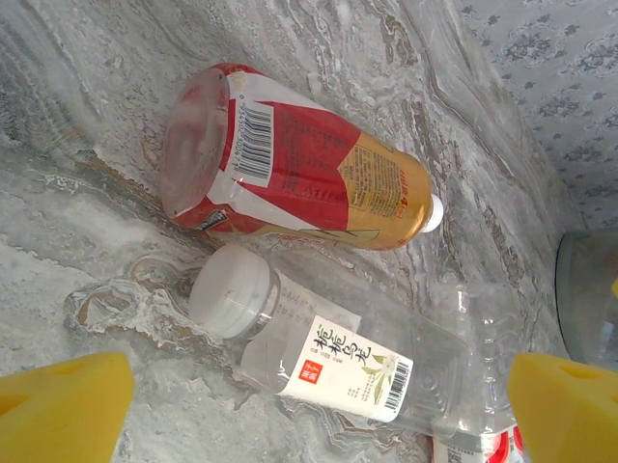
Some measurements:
I'd like to know how much farther the spot at <17, 228> is than the spot at <122, 360> from where the camera is. Report lengths in inches.

About 2.1 inches further away.

Camera distance of the spot at <552, 426>? Report lengths in inches.

The depth is 3.0 inches.

Point to a white-capped bottle, then give the depth in inches.

<328, 357>, 7.1 inches

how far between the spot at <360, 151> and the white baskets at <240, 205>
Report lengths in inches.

No white baskets in view, so I can't say.

